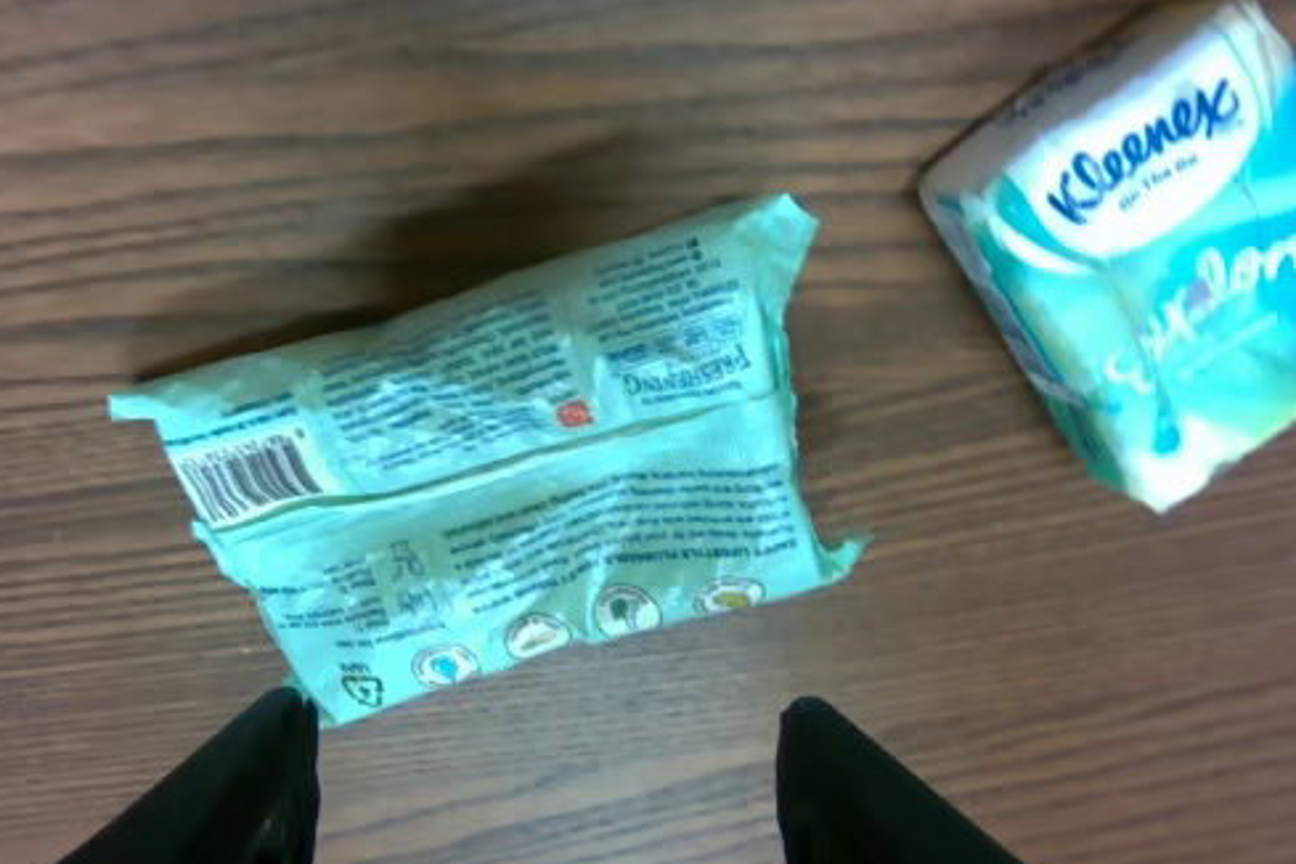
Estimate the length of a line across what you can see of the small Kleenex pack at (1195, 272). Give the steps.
Actual size: about 7.7 cm
Opposite edges: (1066, 61), (1288, 425)
Size in the image = sqrt((1288 - 1066)^2 + (425 - 61)^2) = 426 px
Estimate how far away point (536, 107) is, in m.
0.15
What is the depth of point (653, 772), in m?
0.21
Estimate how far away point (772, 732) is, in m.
0.21
